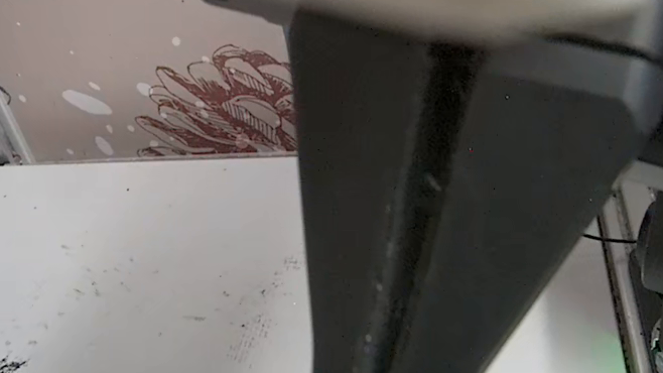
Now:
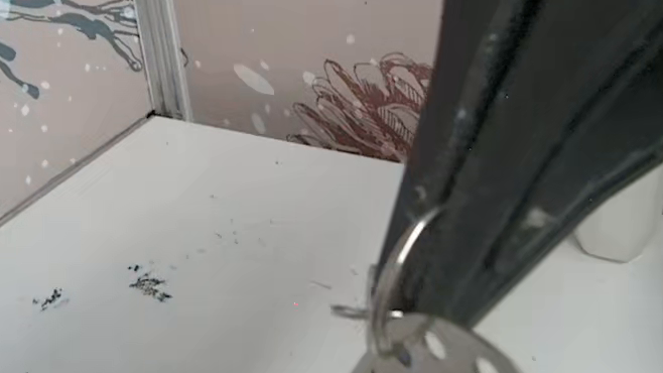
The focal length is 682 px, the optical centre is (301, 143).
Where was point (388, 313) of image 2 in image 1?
moved
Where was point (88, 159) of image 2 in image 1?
out of view
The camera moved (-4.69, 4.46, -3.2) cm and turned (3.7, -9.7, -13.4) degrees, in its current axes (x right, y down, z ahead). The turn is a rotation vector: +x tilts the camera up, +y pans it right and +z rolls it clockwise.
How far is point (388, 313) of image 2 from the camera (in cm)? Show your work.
Same point in image 1: it moved, so can't triangulate
Depth by eye ≈ 10.2 cm
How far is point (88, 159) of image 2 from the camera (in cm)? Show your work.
Same point in image 1: out of view, so can't triangulate
Depth by eye ≈ 88.4 cm
